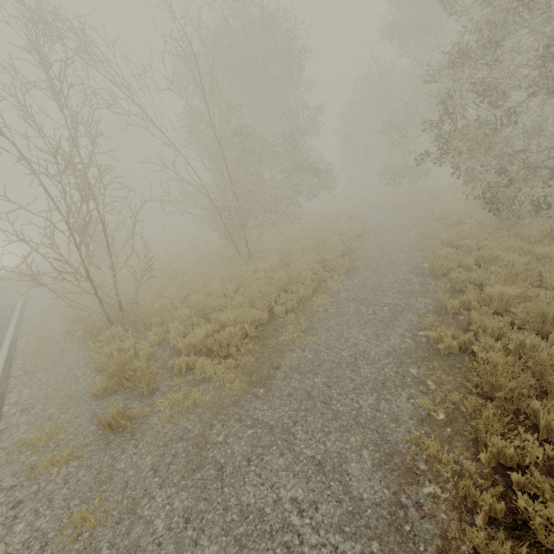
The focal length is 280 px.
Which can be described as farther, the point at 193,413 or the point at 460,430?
the point at 193,413

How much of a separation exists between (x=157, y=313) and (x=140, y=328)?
711mm

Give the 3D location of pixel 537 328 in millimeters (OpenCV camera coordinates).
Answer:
(5246, 1039, 5586)

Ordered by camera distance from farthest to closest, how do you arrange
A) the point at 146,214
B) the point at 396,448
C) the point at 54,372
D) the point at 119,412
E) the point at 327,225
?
the point at 146,214, the point at 327,225, the point at 54,372, the point at 119,412, the point at 396,448

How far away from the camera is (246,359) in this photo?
657 cm

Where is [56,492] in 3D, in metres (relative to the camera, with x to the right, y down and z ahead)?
(-3.26, 3.18, 4.10)

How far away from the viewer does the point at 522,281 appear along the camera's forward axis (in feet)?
23.6

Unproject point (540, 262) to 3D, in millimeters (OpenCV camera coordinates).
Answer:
(7642, -414, 8031)

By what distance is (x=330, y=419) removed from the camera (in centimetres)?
467

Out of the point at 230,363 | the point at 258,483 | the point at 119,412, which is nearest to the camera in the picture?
the point at 258,483

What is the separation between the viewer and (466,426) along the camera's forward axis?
4141 millimetres

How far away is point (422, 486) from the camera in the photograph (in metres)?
3.50

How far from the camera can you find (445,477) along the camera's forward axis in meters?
3.56

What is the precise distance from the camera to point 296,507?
3393 millimetres

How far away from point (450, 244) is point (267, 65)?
15.5 m

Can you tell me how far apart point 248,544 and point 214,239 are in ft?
59.7

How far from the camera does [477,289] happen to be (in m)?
7.79

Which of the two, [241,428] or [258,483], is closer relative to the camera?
[258,483]

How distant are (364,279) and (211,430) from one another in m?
7.13

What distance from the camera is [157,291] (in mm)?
11828

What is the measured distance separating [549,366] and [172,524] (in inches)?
237

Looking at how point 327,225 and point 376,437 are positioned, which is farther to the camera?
point 327,225

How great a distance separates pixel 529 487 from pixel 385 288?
19.7 feet
